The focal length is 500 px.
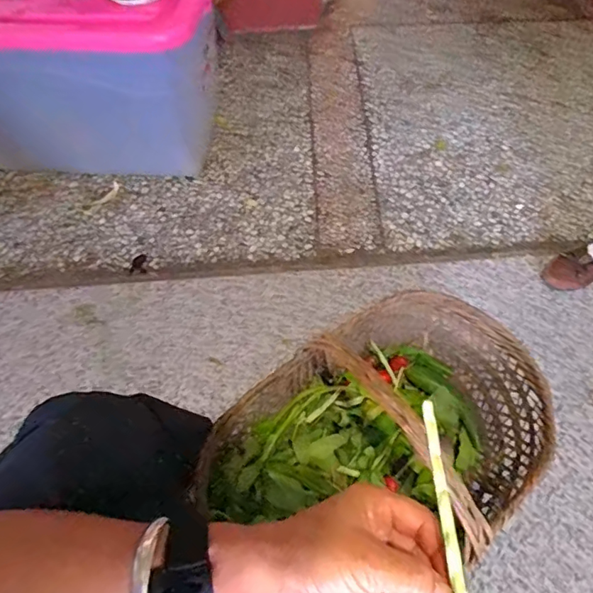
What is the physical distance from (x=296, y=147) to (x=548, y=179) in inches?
24.66

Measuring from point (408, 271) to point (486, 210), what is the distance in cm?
26.4

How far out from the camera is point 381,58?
4.631 ft

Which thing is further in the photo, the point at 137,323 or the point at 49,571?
the point at 137,323

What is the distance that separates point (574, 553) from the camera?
2.616 ft

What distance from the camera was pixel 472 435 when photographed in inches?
33.22

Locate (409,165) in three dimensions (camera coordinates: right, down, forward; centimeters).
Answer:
(28.4, -32.8, 121.8)

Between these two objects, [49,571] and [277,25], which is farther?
[277,25]

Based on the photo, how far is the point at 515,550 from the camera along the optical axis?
0.802 m

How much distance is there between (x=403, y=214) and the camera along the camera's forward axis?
1145mm

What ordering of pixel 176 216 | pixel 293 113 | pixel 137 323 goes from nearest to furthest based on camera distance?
pixel 137 323 < pixel 176 216 < pixel 293 113

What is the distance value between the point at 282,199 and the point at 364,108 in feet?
1.264

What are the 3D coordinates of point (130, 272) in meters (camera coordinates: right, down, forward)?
(-0.345, -0.053, 1.067)

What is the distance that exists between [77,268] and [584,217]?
113.8 centimetres

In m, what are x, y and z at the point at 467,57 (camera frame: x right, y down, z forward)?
(0.508, -0.707, 1.421)

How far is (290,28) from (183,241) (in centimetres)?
76.4

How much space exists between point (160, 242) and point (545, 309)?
82.5 cm

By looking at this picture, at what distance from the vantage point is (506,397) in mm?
800

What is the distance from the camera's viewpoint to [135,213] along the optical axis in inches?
45.35

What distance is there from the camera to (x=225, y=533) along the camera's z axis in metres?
0.322

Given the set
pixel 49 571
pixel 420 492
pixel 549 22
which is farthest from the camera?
pixel 549 22

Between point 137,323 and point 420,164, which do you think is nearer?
point 137,323

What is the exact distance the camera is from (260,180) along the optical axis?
3.923 feet
